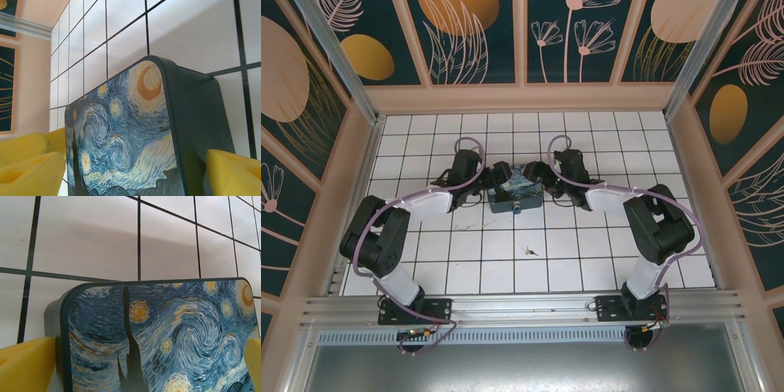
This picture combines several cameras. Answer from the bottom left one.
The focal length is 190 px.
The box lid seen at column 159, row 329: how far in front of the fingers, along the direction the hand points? 17 mm
